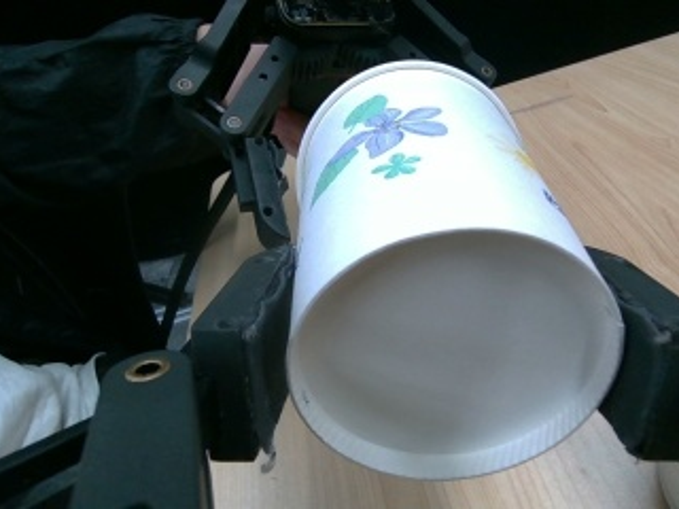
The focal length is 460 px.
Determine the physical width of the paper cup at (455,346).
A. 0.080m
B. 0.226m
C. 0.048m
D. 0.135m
C
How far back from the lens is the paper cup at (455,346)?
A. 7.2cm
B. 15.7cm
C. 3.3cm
A
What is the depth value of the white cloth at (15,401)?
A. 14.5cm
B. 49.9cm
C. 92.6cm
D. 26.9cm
D
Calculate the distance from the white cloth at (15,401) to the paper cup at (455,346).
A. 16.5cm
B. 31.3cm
B
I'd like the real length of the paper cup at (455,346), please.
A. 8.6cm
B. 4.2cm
A
